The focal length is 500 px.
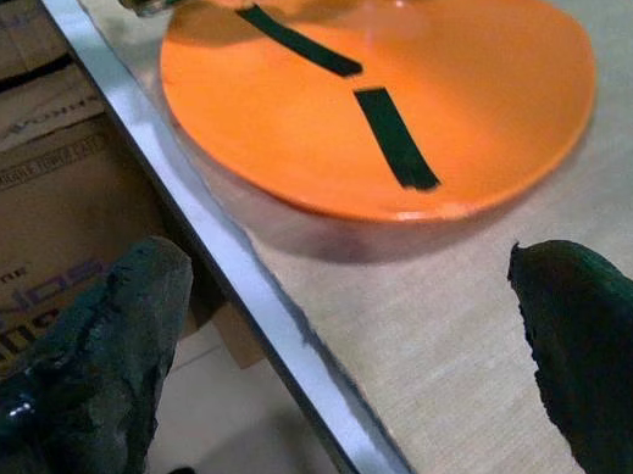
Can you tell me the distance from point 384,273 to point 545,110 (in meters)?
0.12

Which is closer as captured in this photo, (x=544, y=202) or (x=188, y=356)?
(x=544, y=202)

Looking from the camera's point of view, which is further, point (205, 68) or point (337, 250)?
point (205, 68)

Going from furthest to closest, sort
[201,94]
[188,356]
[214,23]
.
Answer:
[188,356], [214,23], [201,94]

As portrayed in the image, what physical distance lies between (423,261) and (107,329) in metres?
0.15

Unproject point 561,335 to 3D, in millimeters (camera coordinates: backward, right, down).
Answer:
(-80, 40, 16)

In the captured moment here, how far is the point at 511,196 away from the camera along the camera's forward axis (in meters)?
0.20

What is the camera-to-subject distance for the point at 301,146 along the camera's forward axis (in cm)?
22.7

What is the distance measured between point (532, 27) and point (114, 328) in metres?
0.30

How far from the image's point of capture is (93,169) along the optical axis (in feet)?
1.82

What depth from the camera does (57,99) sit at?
537 mm

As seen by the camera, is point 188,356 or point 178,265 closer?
point 178,265

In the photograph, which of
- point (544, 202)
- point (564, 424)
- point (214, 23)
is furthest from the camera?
point (214, 23)

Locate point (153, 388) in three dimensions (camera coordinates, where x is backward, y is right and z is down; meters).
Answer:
(-0.082, -0.027, 0.025)

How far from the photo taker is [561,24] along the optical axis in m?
0.28

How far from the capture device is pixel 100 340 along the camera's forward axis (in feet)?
0.22

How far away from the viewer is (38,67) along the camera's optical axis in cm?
57.8

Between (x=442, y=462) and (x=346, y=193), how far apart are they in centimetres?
10.4

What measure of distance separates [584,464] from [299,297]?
0.12 m

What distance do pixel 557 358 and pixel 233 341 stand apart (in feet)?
2.77

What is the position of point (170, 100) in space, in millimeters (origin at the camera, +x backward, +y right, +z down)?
(-237, -71, -66)

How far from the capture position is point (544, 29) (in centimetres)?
28.4

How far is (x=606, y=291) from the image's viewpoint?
0.07 m
